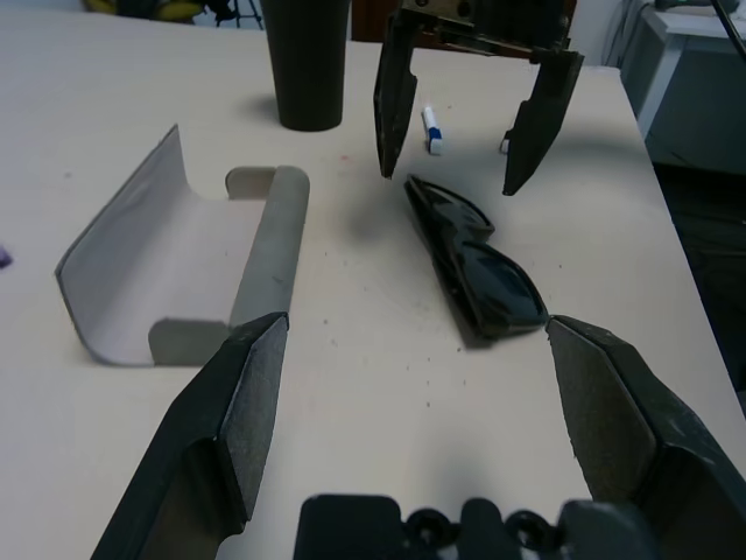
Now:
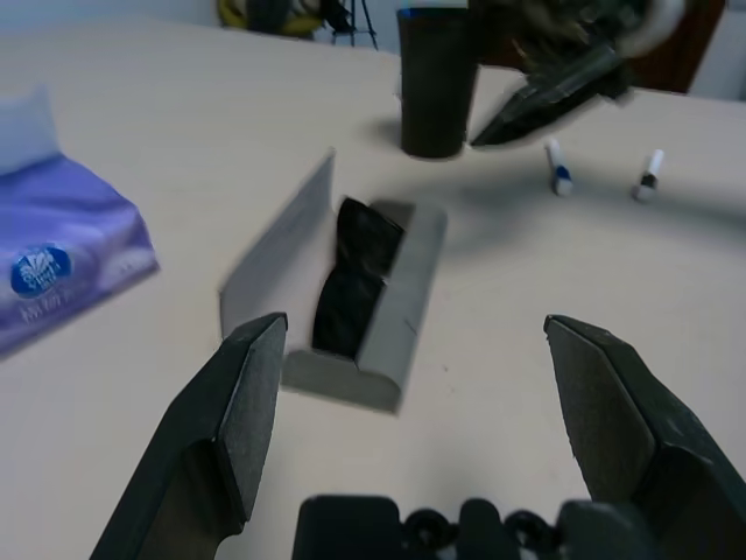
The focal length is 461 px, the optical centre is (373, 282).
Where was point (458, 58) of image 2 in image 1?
[321, 25]
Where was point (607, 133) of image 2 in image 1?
[480, 97]
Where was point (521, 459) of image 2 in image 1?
[395, 393]
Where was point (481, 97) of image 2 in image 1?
[362, 71]
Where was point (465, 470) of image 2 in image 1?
[341, 412]
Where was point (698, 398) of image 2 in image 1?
hidden
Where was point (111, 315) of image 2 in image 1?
out of view
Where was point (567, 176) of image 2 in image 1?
[438, 136]
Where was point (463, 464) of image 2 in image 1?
[339, 407]
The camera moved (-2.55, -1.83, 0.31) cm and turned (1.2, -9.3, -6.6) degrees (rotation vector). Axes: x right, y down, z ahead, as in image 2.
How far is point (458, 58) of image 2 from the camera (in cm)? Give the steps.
Same point in image 1: (321, 25)
Lens distortion: small
Without the rotation = (321, 25) rotated by (-1.2, 9.3, 6.6) degrees = (425, 38)
Disparity in x = 425 - 458 = -33 px
Pixels from centre = 425 - 373 = 52 px
Depth = (focal length * move right - pixels from centre * move ahead) / disparity = (461 * (-2.55) - 52 * 0.31) / (-33) = (-1175.55 - 16.12) / (-33) = -1191.67 / (-33) = 36.1 cm
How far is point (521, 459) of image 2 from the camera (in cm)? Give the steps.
Same point in image 1: (395, 393)
Lens distortion: small
Without the rotation = (395, 393) rotated by (-1.2, 9.3, 6.6) degrees = (457, 412)
Disparity in x = 457 - 521 = -64 px
Pixels from centre = 457 - 373 = 84 px
Depth = (focal length * move right - pixels from centre * move ahead) / disparity = (461 * (-2.55) - 84 * 0.31) / (-64) = (-1175.55 - 26.04) / (-64) = -1201.59 / (-64) = 18.8 cm
